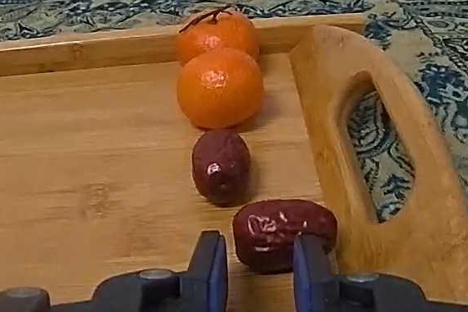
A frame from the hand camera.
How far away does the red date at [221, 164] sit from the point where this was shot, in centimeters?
20.5

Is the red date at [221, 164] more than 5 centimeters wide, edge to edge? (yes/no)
no

